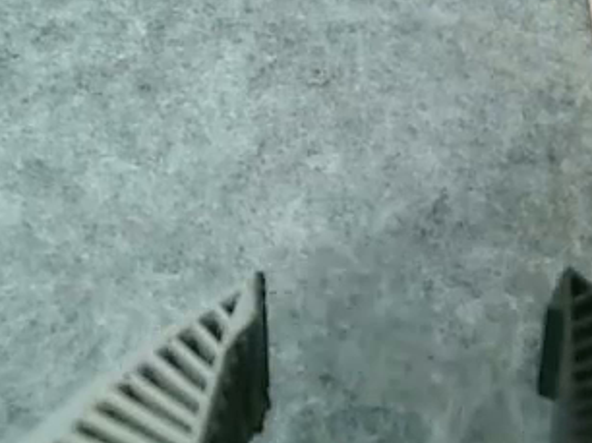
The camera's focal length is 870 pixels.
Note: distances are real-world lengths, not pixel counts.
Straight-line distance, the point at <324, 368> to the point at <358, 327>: one centimetre.
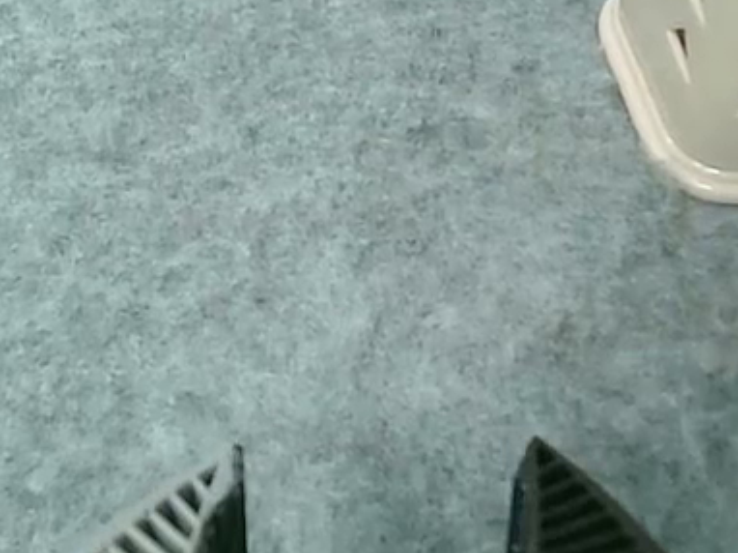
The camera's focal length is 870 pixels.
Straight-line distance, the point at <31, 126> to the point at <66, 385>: seven centimetres.
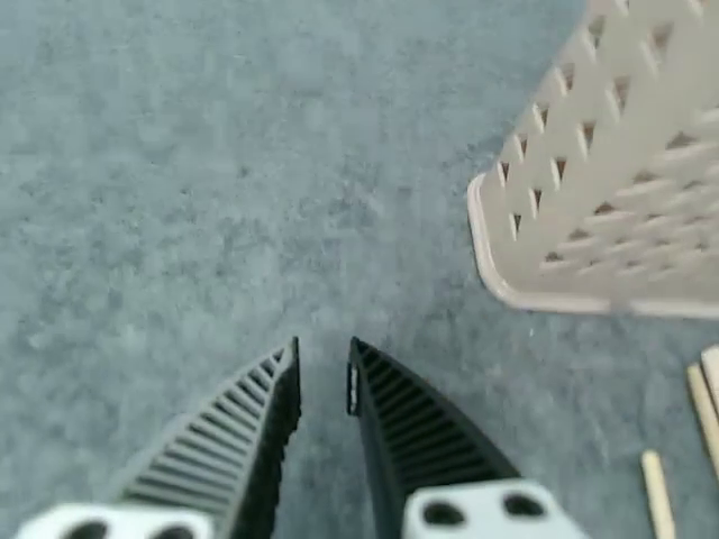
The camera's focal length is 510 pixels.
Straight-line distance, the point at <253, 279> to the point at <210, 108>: nine centimetres.
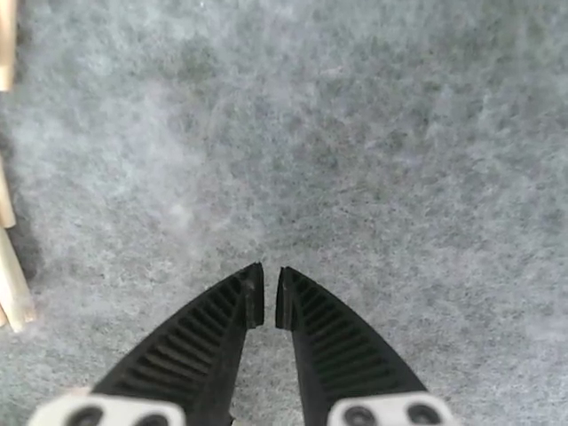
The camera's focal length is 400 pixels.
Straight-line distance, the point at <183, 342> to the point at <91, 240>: six centimetres.
